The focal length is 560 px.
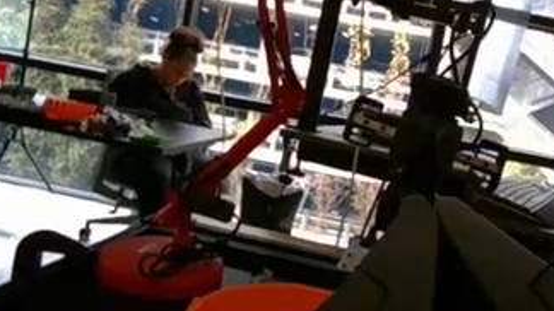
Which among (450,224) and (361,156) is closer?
(450,224)

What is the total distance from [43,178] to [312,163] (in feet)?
9.186

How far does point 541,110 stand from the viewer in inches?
125.81

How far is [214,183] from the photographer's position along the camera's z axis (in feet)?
2.394

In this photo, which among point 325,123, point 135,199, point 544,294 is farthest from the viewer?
point 135,199

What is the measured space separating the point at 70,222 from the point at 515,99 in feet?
8.837

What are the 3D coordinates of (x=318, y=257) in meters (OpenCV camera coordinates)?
(0.065, 0.150, 0.829)

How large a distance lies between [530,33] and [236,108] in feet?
6.130

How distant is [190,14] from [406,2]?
2484 millimetres

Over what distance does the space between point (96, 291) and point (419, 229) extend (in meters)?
0.623

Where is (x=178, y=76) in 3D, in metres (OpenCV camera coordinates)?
(-0.507, -0.426, 3.050)

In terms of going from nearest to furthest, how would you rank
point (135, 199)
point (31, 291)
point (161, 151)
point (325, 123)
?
1. point (31, 291)
2. point (325, 123)
3. point (161, 151)
4. point (135, 199)

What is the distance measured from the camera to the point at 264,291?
1.380 ft

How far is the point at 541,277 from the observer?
67mm

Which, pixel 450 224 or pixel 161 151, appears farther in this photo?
pixel 161 151

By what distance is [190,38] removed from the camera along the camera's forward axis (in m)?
3.043

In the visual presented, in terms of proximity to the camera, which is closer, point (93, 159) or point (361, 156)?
point (361, 156)

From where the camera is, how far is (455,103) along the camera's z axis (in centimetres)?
62.0

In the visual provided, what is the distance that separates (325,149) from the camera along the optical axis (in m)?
1.247

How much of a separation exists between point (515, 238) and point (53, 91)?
3.350m

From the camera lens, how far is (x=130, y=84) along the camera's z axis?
2958 mm

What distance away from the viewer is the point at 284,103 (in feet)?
2.524

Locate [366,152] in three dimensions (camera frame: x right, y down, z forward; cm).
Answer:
(10.3, -0.3, 62.3)
